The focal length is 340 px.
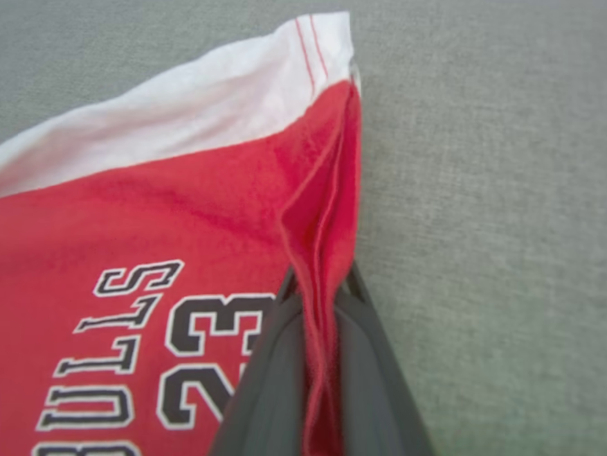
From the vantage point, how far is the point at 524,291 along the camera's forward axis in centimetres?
9.0

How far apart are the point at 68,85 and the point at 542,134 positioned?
20.6 cm

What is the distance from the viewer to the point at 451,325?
90 millimetres

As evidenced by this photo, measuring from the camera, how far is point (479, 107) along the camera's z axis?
0.390 ft

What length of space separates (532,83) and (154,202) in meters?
0.14

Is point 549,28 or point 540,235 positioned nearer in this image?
point 540,235

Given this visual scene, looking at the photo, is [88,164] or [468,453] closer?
[468,453]

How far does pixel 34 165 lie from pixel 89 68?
0.07 meters

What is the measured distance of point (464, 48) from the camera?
0.14m

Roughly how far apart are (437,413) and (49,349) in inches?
4.29

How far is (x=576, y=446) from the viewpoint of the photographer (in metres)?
0.07

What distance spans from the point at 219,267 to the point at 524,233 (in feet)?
0.30

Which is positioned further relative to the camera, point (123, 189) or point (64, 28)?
point (64, 28)

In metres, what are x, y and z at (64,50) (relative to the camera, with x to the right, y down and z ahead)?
(-0.128, -0.095, 0.185)

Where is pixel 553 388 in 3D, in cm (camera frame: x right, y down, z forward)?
(6.3, 4.1, 7.9)

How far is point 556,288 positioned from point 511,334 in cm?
1.9

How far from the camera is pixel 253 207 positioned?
110 millimetres

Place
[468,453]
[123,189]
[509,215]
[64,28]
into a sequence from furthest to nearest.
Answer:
1. [64,28]
2. [123,189]
3. [509,215]
4. [468,453]

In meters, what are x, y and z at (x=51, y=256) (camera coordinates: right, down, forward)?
(-0.083, 0.009, 0.115)

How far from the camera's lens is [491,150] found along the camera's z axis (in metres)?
0.11

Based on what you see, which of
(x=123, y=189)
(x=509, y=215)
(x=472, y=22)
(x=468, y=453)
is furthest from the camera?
(x=472, y=22)

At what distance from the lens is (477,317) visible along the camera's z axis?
0.09m

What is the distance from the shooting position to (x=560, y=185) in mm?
101
